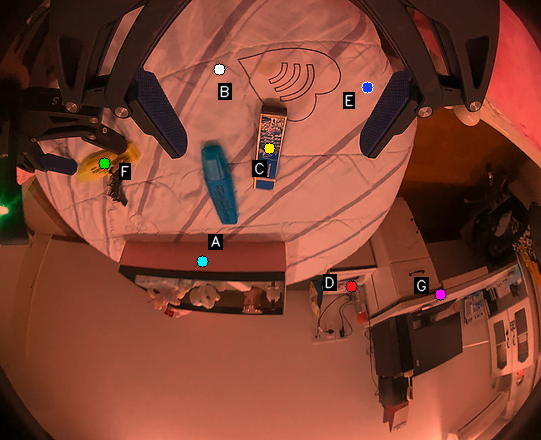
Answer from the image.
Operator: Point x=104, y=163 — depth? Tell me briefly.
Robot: Along the camera's viewing axis, point x=104, y=163 is 154mm out.
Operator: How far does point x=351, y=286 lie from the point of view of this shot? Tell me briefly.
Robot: Seen from the camera, point x=351, y=286 lies at a depth of 1253mm.
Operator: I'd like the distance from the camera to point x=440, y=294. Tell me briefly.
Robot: The distance from the camera to point x=440, y=294 is 778mm.
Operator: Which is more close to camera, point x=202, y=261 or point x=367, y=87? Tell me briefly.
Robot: Measured from the camera, the closer of point x=202, y=261 and point x=367, y=87 is point x=367, y=87.
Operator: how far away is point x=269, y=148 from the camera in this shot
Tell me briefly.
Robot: Along the camera's viewing axis, point x=269, y=148 is 156mm out.
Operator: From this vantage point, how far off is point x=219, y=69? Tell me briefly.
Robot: The range from the camera to point x=219, y=69 is 112mm.
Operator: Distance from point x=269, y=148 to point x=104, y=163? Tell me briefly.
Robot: A string stretched from point x=104, y=163 to point x=269, y=148 would measure 170mm.
